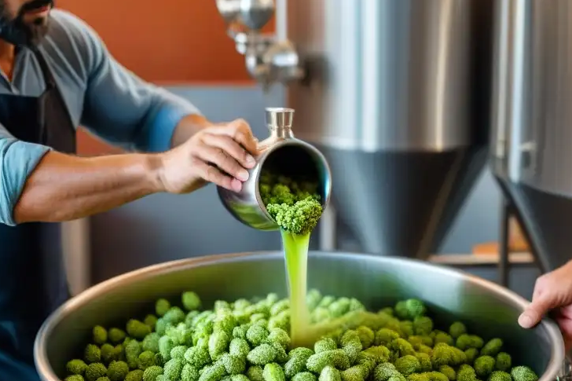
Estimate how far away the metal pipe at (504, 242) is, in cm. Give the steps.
Edge pixels: (505, 197), (503, 286)
Physical size: about 23.6 cm
Apparent size = sqrt((505 - 503)^2 + (286 - 197)^2) = 89 px
Focal length: about 850 px
Distance from the camera = focal length * physical size / apparent size = 850 * 23.6 / 89 = 225.4 cm
